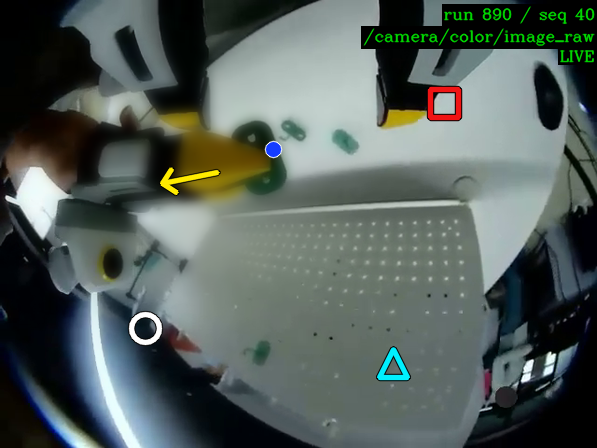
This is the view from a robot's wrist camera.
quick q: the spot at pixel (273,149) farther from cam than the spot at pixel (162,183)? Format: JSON {"result": true}
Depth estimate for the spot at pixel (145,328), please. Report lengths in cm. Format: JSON {"result_cm": 324.6}
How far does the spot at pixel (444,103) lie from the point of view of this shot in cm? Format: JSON {"result_cm": 17.1}
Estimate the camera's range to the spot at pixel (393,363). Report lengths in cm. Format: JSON {"result_cm": 17.8}
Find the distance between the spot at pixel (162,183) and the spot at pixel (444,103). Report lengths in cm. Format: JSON {"result_cm": 30.9}
